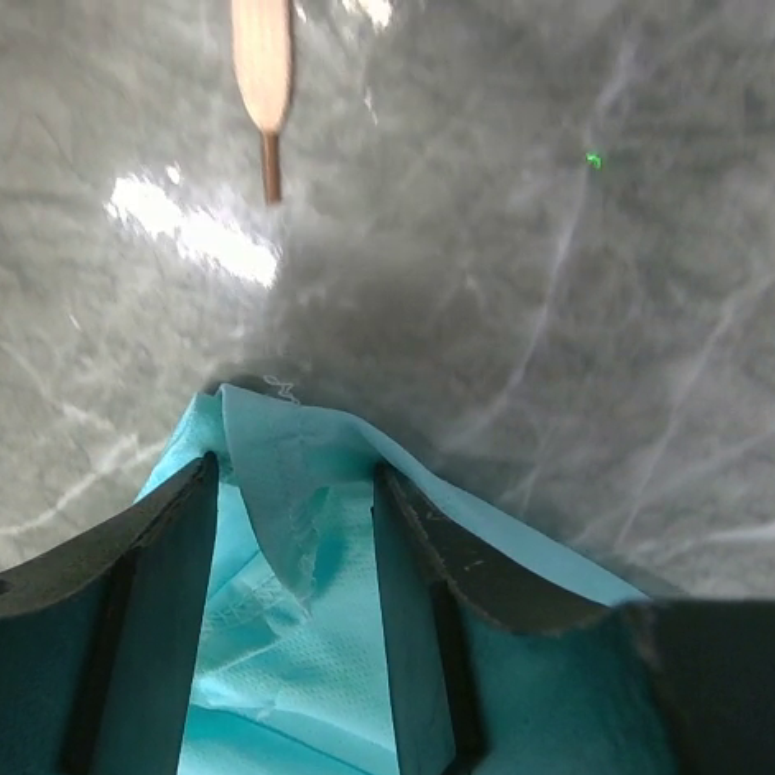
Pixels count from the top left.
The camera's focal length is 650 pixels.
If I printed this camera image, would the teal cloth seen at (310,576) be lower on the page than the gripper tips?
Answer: yes
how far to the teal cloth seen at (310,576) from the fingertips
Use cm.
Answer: around 3.6 cm
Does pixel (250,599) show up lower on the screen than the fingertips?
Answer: yes
